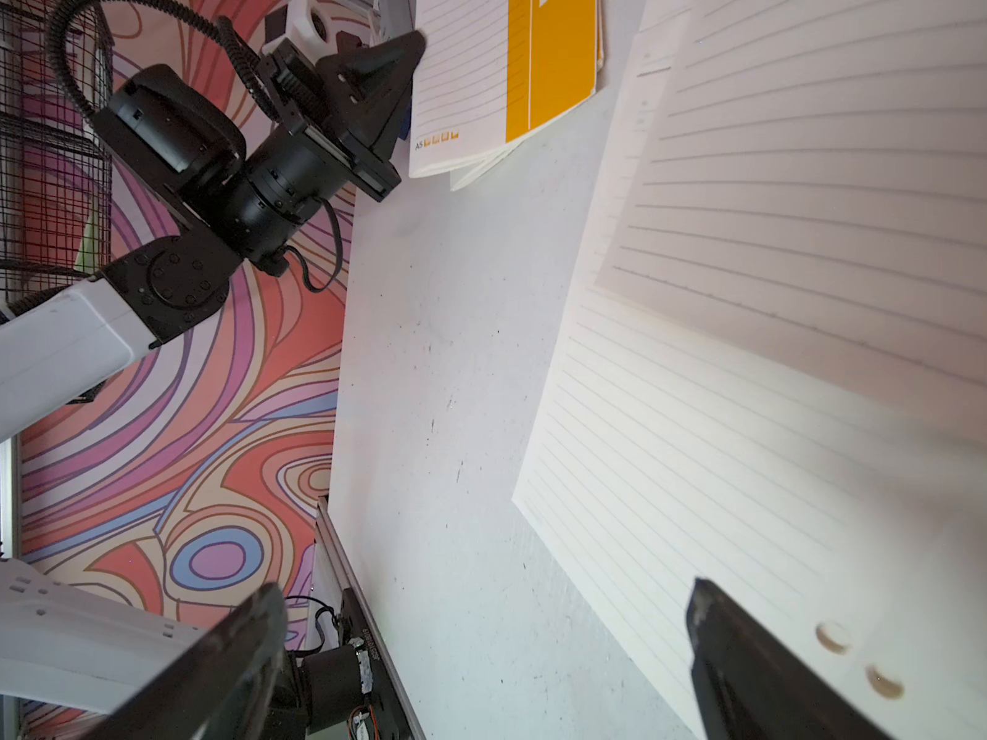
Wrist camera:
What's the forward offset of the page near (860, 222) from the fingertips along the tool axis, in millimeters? 63 mm forward.
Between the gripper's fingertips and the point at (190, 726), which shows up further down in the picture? The point at (190, 726) is further down in the picture.
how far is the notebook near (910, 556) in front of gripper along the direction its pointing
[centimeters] Close to 1.6 cm.
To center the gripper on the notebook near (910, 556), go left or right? I'm going with right.
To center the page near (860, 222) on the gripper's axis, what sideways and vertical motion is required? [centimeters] Go 10.6 cm to the right and 7.0 cm up.
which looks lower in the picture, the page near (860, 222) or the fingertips The fingertips are lower in the picture.
